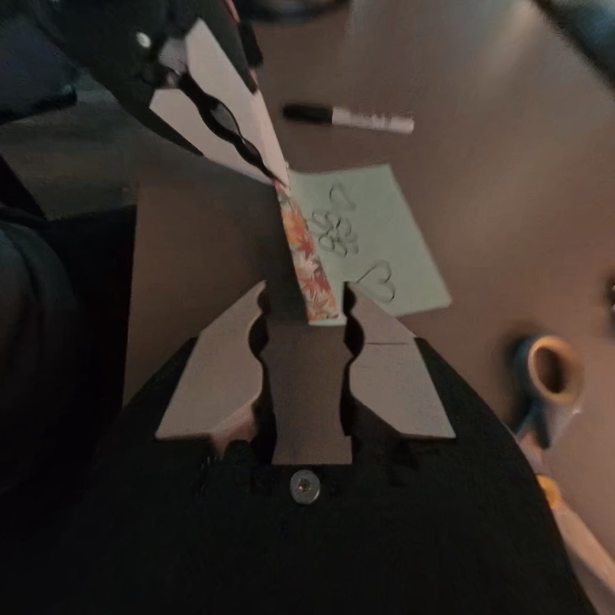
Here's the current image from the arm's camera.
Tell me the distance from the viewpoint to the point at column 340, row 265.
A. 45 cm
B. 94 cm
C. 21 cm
C
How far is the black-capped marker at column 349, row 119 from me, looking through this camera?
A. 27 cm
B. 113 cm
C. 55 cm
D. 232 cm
A
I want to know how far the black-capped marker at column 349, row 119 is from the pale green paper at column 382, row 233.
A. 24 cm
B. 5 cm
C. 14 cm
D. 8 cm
C
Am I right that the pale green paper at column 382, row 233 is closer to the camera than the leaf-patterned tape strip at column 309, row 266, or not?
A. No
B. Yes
A
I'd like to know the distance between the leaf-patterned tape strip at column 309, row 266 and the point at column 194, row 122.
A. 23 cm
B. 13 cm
B
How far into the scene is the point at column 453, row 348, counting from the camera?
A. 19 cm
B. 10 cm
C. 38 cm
A
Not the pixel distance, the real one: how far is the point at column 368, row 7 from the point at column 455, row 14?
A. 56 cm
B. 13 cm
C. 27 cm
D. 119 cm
B
